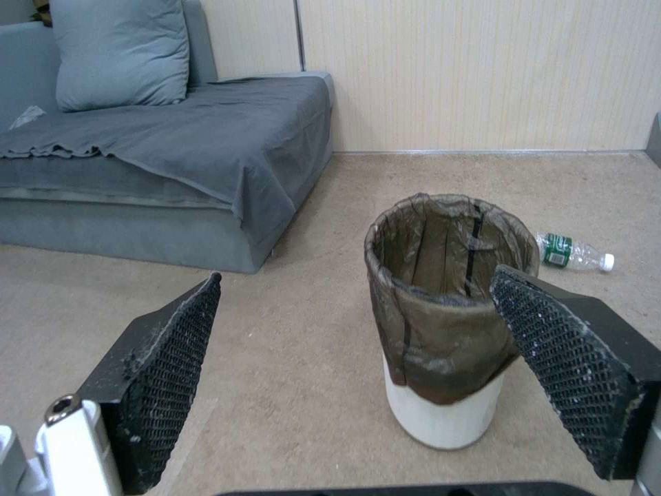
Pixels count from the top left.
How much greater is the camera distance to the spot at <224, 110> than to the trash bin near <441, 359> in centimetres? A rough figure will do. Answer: 64 cm
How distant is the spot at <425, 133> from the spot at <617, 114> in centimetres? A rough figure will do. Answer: 69 cm
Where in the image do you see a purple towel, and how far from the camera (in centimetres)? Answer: purple towel not found
